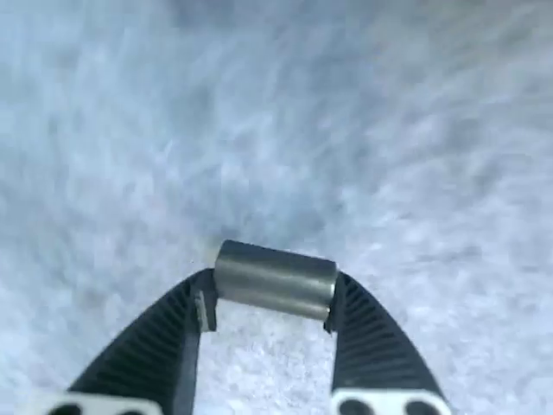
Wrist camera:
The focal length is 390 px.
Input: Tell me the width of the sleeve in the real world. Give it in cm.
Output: roughly 1.8 cm
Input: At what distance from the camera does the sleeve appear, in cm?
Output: roughly 11.4 cm
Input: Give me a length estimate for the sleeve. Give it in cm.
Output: roughly 3.6 cm
